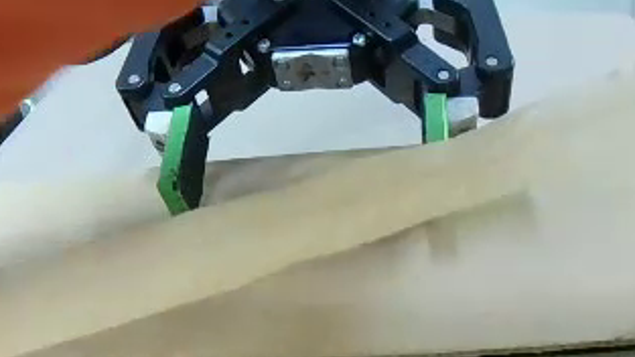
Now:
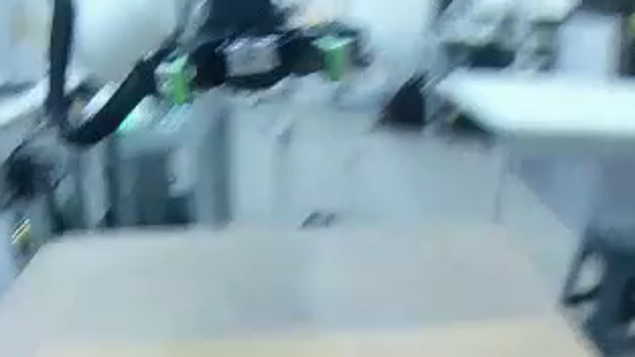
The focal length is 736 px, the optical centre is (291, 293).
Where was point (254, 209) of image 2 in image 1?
hidden
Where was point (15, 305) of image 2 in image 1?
[33, 130]
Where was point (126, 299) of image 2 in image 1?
hidden
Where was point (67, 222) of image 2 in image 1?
hidden
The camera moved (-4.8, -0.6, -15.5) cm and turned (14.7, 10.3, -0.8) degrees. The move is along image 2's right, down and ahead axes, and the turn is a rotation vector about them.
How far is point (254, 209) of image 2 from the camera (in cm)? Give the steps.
Match in image 1: hidden, so can't triangulate
Estimated depth ≈ 333.0 cm
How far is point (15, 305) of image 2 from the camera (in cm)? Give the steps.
Match in image 1: (33, 130)
Lens distortion: too large to triangulate
Estimated depth ≈ 74.6 cm
